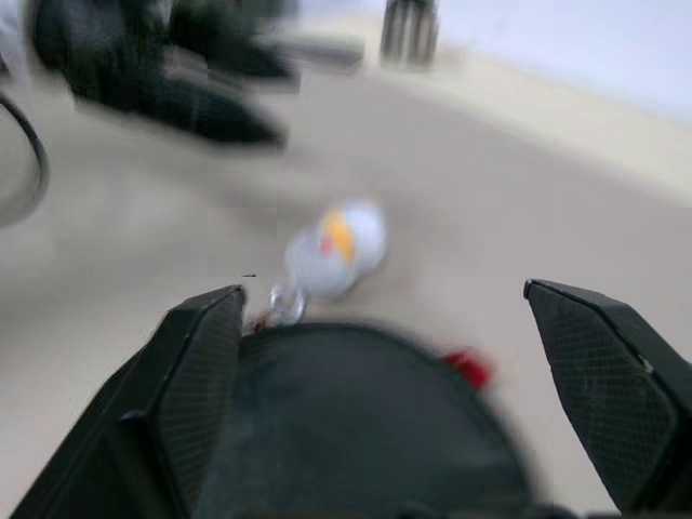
Q1. Next: the spot at pixel (372, 355) or the spot at pixel (554, 287), which is closer to the camera? Format: JSON
A1. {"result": "spot at pixel (554, 287)"}

Q2. Where along the depth axis is the spot at pixel (193, 104), counting from the camera? (in cm) Format: JSON
A2. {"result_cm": 19.5}

Q3. Could you estimate how far the charm near (334, 248) is from the camera? (in cm) Format: JSON
A3. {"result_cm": 24.5}

Q4. Find the distance between the spot at pixel (168, 335) and the camera. (in cm) Format: JSON
A4. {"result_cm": 7.3}

Q5. The spot at pixel (504, 444) vs the spot at pixel (572, 369): is the first one farther from the camera? Format: JSON
A5. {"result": true}

